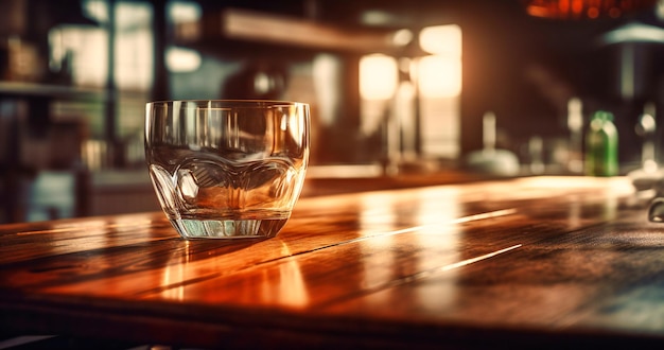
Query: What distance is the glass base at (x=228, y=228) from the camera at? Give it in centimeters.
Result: 66.7
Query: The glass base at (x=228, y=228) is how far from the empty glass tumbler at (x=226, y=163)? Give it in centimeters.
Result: 3.6
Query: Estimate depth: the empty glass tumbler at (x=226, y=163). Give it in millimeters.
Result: 662
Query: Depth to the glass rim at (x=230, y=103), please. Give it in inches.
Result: 25.9
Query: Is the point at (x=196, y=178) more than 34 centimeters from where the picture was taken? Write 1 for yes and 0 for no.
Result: 1
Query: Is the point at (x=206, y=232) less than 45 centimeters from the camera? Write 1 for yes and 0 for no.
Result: 0
